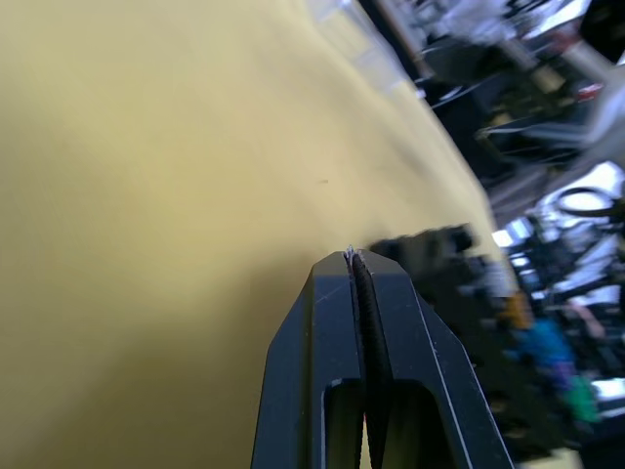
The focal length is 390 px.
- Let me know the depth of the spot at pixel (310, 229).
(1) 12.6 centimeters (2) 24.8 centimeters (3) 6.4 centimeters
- (1) 12.6 centimeters
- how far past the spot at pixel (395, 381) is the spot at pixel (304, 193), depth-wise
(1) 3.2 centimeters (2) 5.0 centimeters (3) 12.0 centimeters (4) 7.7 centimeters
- (4) 7.7 centimeters
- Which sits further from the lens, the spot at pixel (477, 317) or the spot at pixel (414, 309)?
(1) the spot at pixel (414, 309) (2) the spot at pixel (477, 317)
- (2) the spot at pixel (477, 317)
